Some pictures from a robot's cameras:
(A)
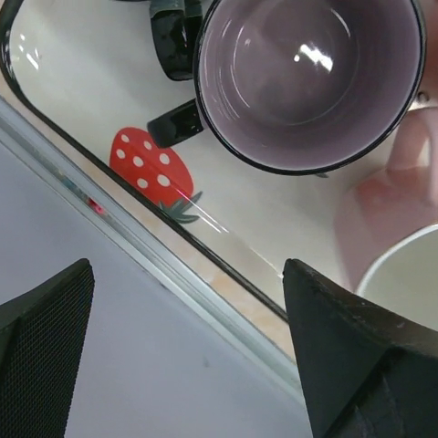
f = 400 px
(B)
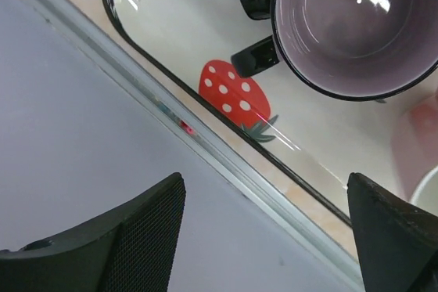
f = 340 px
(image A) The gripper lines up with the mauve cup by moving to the right.
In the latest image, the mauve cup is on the right.
